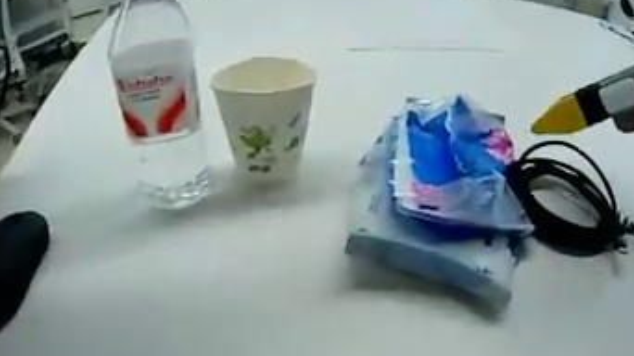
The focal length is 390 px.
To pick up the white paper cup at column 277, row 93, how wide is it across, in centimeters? Around 6.0 centimeters.
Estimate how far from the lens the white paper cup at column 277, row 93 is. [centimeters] Around 23.3 centimeters.
